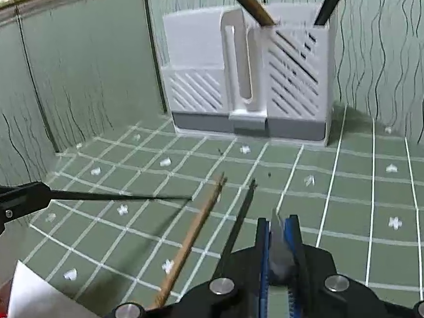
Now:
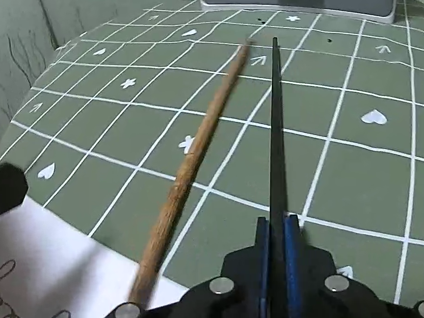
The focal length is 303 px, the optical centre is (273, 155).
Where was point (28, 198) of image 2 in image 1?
[62, 292]
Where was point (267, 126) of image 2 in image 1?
[217, 255]
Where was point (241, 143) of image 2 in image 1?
[200, 267]
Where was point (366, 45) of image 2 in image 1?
[297, 178]
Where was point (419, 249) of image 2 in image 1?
out of view
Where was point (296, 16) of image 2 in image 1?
[248, 146]
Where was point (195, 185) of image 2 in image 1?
[171, 293]
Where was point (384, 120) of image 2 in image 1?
hidden
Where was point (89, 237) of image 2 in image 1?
out of view
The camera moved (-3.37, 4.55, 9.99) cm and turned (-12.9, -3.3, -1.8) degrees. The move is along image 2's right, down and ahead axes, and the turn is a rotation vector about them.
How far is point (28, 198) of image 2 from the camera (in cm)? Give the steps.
In image 1: (62, 292)
Lens distortion: too large to triangulate
Depth ≈ 14.8 cm
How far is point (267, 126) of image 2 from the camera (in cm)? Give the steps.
In image 1: (217, 255)
Lens distortion: too large to triangulate
Depth ≈ 17.5 cm
